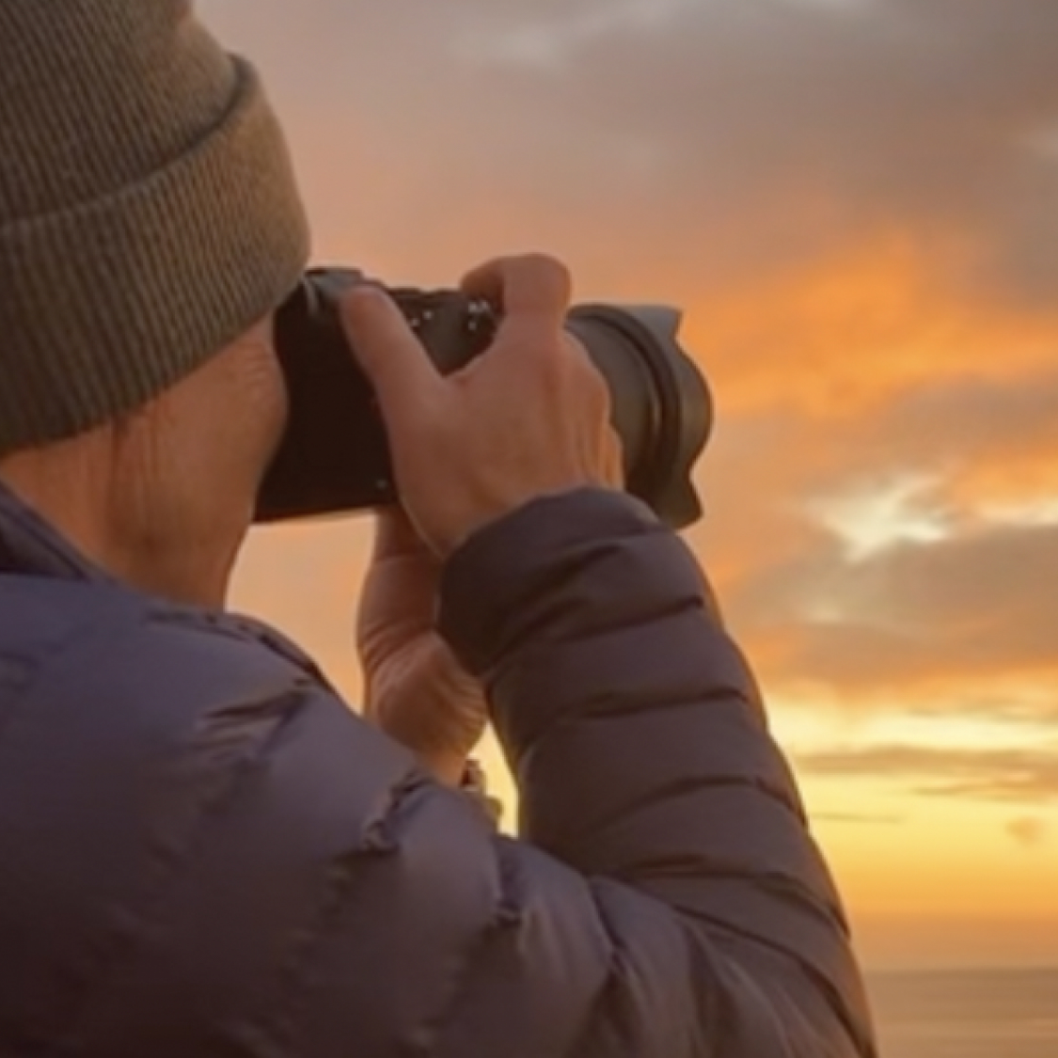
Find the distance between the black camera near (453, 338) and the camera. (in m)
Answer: ~2.05 metres
